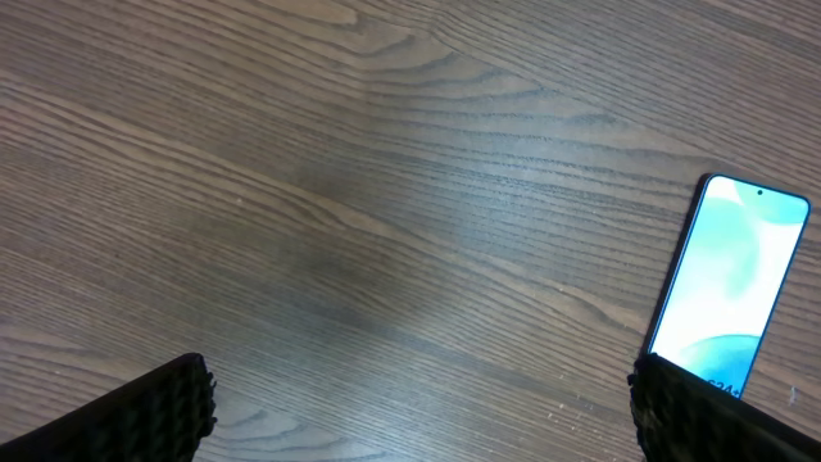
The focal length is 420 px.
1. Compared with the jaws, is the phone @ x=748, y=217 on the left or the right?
right
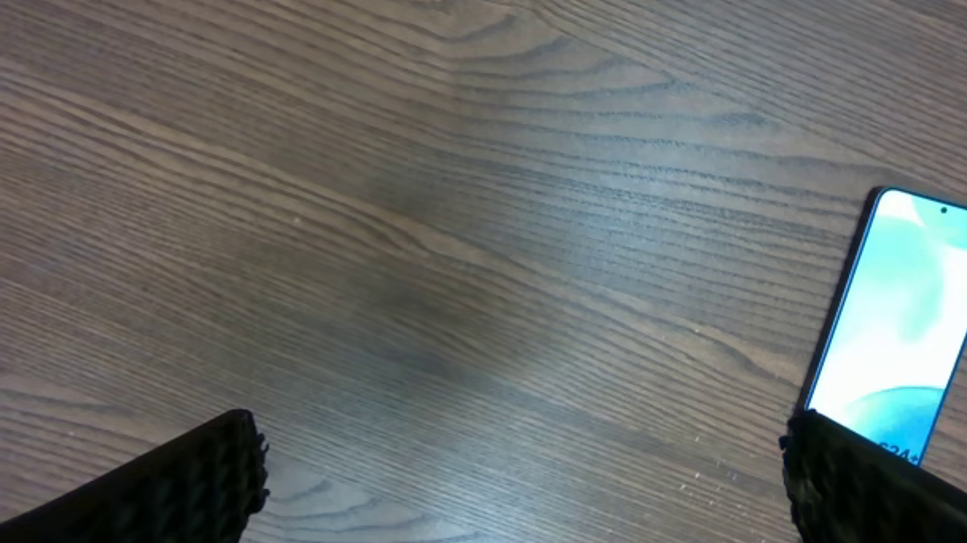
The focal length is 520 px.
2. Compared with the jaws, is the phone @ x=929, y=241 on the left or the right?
right
